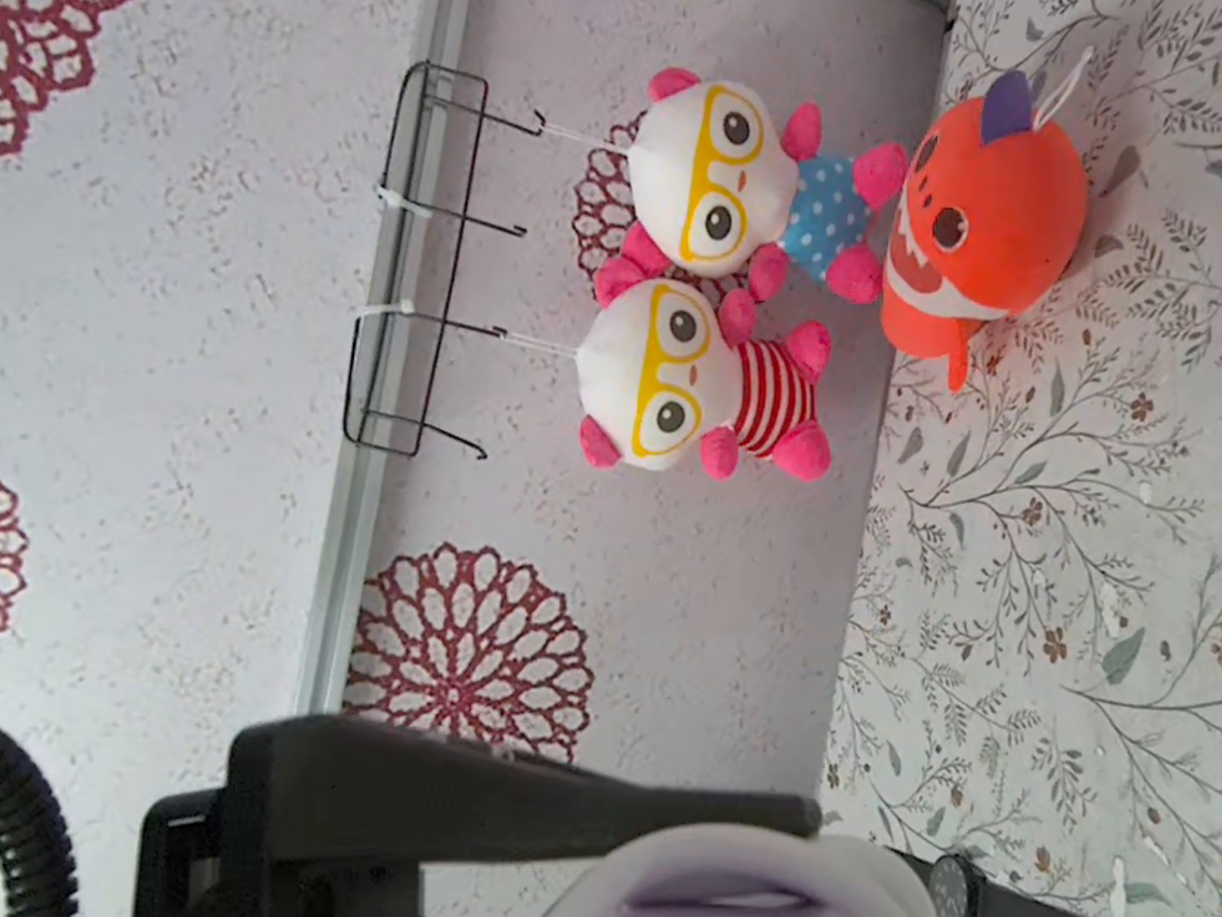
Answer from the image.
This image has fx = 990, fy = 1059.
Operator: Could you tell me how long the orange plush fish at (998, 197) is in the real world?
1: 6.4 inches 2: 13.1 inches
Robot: 1: 6.4 inches
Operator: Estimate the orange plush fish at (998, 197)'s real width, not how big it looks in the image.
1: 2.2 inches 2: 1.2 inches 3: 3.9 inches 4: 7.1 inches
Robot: 3: 3.9 inches
